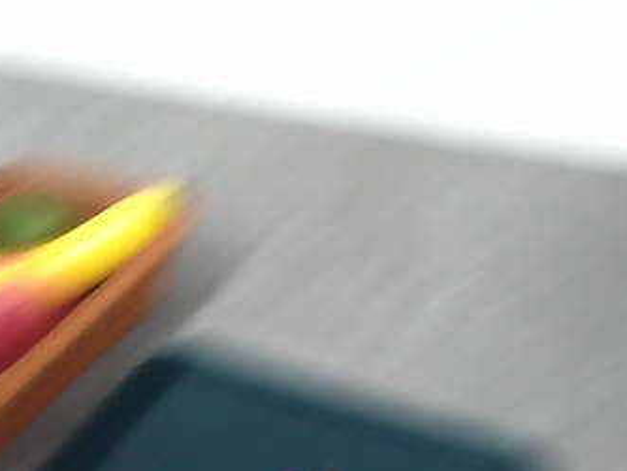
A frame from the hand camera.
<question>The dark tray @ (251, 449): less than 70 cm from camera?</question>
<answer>Yep.</answer>
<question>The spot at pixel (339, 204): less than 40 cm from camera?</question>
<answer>Nope.</answer>
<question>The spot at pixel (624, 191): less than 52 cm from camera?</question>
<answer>Nope.</answer>
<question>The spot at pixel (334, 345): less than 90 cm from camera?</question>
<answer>Yep.</answer>
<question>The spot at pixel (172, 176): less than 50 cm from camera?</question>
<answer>Nope.</answer>
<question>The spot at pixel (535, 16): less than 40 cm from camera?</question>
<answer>Nope.</answer>
